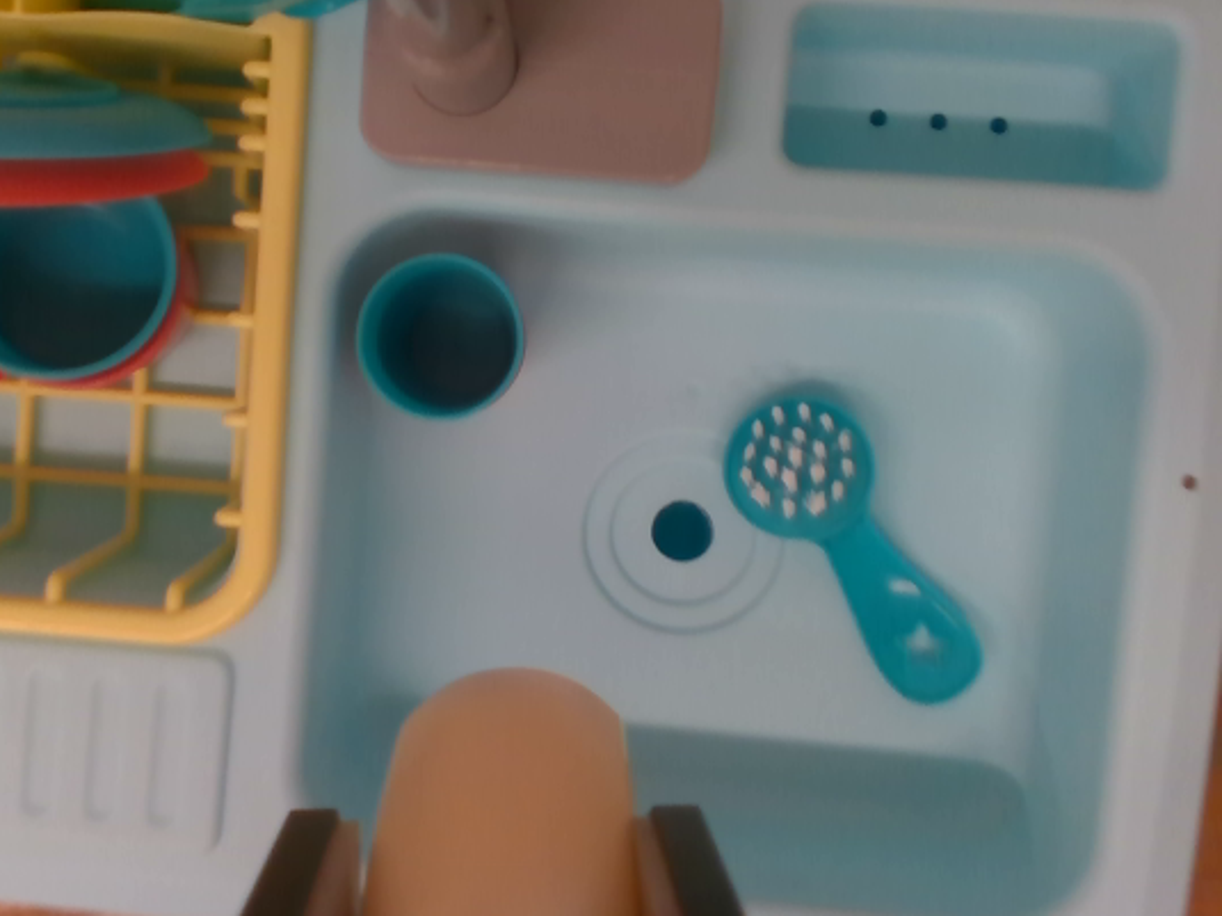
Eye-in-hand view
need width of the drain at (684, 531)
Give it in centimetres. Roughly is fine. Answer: I'd put it at 2 centimetres.
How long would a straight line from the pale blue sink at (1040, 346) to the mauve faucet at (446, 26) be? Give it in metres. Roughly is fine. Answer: About 0.22 metres, straight-line.
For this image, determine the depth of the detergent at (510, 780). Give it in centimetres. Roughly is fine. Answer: Depth: 14 centimetres.
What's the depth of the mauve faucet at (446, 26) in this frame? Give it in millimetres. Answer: About 262 millimetres from the camera.
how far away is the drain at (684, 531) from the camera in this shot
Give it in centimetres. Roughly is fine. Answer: About 41 centimetres.
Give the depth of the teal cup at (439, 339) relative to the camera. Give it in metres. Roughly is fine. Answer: About 0.40 metres.
